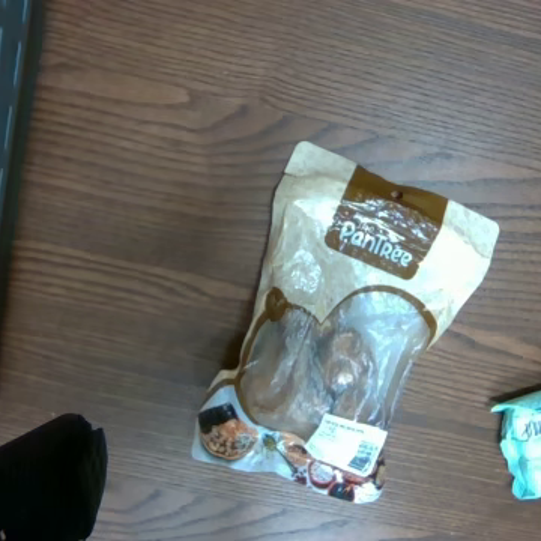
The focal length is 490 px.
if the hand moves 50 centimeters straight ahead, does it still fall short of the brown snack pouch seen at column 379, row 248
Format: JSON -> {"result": false}
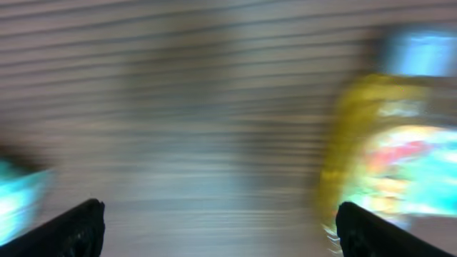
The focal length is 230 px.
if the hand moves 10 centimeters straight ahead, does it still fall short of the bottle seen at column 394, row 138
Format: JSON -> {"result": false}
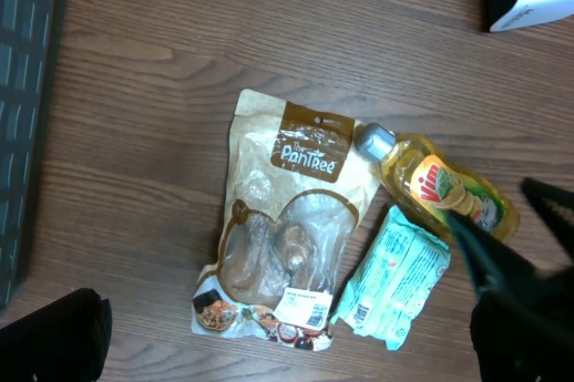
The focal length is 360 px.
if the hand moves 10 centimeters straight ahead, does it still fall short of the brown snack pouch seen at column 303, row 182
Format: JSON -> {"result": true}
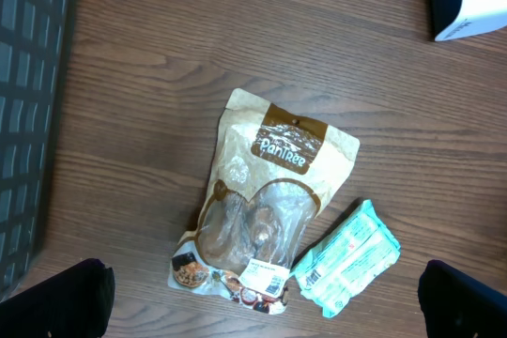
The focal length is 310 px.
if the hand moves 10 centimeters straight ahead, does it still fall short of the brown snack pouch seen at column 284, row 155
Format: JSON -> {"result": true}
